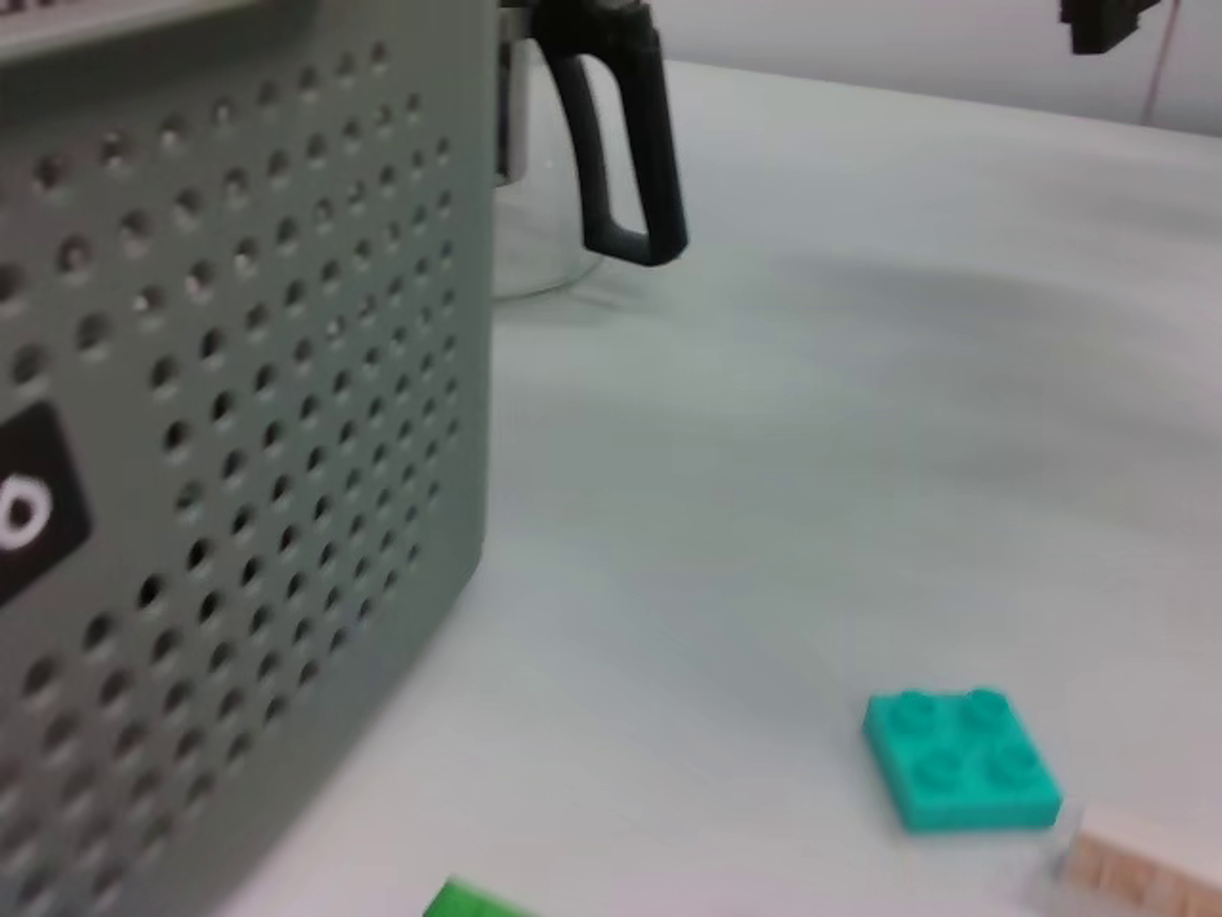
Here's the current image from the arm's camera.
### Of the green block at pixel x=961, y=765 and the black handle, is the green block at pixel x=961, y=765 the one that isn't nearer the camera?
no

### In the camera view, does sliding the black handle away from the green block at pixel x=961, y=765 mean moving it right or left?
left

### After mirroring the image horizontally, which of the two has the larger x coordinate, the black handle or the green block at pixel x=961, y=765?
the black handle

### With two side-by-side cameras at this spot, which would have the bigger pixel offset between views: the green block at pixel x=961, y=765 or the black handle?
the green block

